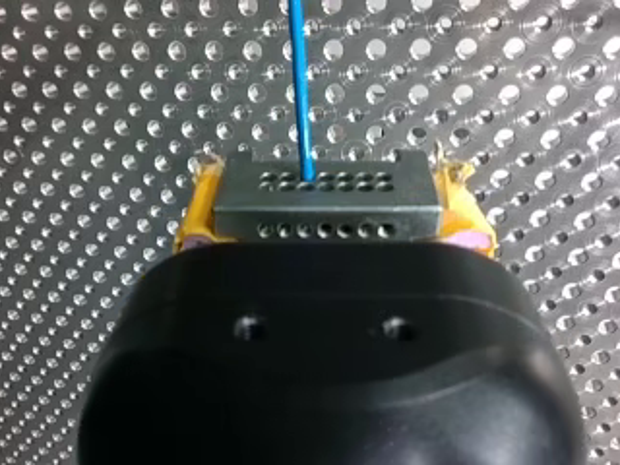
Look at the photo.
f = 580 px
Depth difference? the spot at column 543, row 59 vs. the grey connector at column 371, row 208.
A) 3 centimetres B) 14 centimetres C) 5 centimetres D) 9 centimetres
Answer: B
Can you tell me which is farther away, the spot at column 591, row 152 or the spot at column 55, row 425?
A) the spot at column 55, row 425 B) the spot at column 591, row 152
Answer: A
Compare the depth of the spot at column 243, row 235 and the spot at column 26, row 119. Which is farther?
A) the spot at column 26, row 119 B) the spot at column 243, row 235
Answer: A
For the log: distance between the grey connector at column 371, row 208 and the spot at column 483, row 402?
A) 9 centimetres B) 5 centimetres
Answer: B
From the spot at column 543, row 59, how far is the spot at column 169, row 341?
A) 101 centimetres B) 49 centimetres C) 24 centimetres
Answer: C
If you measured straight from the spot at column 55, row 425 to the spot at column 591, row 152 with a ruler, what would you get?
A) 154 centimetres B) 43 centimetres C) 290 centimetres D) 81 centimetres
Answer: B
